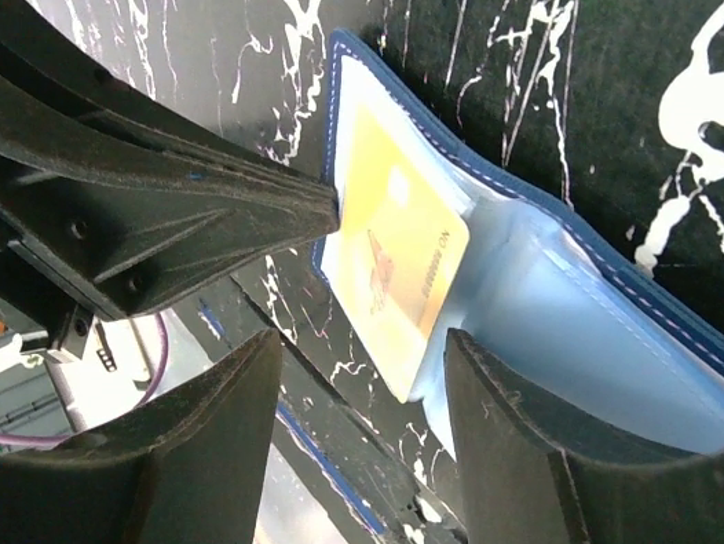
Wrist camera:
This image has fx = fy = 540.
Of the two, pixel x=409, y=273 and pixel x=220, y=356, which is closest to the camera?
Answer: pixel x=409, y=273
Of the two, pixel x=614, y=422 and pixel x=8, y=26, which is closest to the camera?
Answer: pixel x=614, y=422
Of the two, pixel x=712, y=218 and pixel x=412, y=47, which is closest to the camera?
Answer: pixel x=712, y=218
Please determine how far apart pixel x=712, y=218 and pixel x=336, y=455 are.
Answer: 26 centimetres
At what distance from the camera does pixel x=336, y=455 appear?
Answer: 31 centimetres
Tell me the distance between pixel x=8, y=26 and pixel x=409, y=273.
Answer: 12 centimetres
